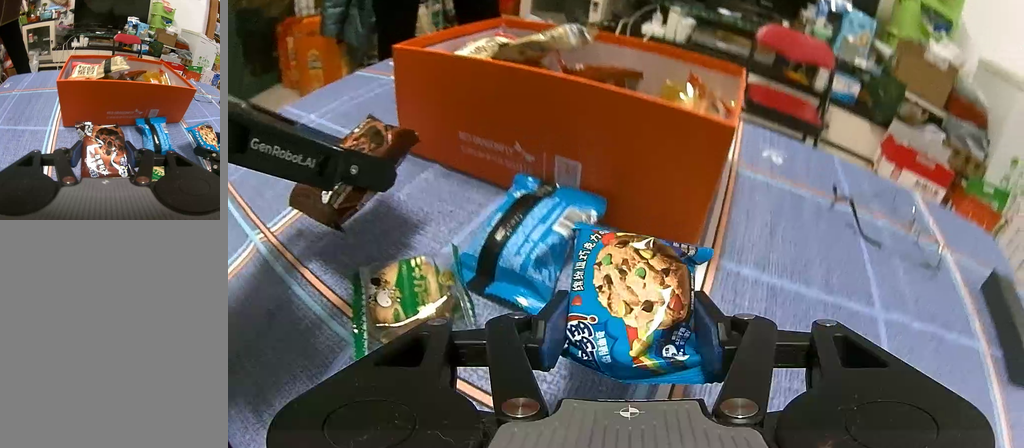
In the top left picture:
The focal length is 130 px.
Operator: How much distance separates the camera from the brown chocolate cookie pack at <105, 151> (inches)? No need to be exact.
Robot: approx. 5 inches
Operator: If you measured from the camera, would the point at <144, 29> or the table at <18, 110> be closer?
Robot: the table at <18, 110>
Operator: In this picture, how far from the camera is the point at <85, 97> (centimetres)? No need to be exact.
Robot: approx. 20 centimetres
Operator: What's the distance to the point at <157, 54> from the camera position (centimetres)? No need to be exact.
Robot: approx. 139 centimetres
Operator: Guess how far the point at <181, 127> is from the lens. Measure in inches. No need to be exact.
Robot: approx. 11 inches
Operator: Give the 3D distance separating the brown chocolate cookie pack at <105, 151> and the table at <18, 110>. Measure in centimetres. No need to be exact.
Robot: approx. 27 centimetres
